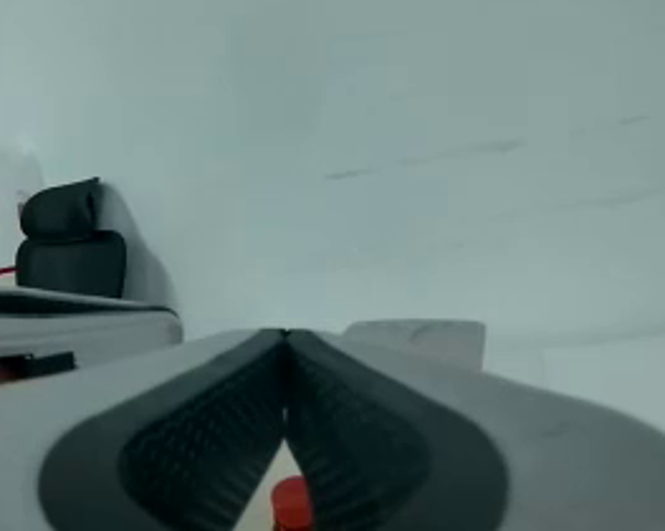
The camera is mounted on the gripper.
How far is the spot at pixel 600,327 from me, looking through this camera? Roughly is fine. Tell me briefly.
Approximately 56 centimeters.
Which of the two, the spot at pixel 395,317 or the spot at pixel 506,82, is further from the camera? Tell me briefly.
The spot at pixel 395,317, it's more distant.
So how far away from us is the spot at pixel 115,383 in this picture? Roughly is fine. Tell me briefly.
Its depth is about 7 centimeters.
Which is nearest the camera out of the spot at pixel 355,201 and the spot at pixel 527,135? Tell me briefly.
That's the spot at pixel 527,135.
